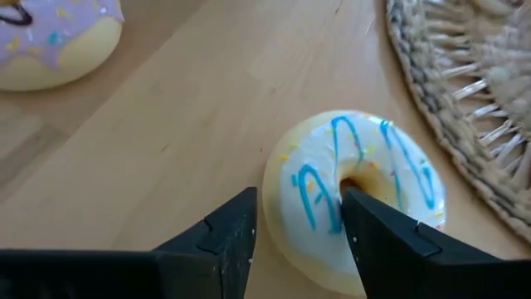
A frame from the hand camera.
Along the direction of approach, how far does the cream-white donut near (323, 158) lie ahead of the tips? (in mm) roughly 9mm
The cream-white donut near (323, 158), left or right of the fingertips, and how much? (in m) right 0.014m
